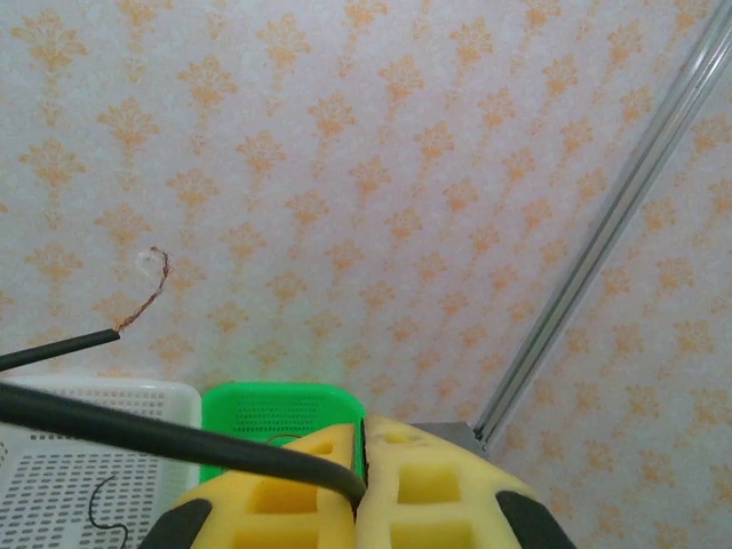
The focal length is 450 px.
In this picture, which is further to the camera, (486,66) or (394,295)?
(394,295)

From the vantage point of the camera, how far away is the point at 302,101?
1.699 ft

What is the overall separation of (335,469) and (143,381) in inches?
26.49

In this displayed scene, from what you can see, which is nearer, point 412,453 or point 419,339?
point 412,453

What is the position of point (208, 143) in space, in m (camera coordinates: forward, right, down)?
(0.513, -0.174, -0.151)

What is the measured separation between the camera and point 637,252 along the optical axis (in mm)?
694

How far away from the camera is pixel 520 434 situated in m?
0.880

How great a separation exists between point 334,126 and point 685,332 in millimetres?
554

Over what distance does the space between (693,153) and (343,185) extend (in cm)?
50.0

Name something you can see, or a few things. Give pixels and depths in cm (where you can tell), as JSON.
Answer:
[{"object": "patterned wall", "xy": [342, 172], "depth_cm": 57.7}, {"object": "black cable", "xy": [172, 435]}, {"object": "green basket", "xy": [281, 406], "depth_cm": 73.7}, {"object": "white basket", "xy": [69, 469], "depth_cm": 60.4}]

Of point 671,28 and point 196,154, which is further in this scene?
point 671,28

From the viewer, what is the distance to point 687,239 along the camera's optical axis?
0.628 meters

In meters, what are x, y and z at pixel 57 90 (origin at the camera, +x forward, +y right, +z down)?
(0.446, -0.303, -0.185)

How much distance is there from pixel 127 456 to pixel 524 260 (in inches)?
26.78

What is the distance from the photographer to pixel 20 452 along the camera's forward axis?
1.974 feet

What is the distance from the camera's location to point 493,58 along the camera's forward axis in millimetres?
554

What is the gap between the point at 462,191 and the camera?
0.643 meters

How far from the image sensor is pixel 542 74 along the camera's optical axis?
581 mm
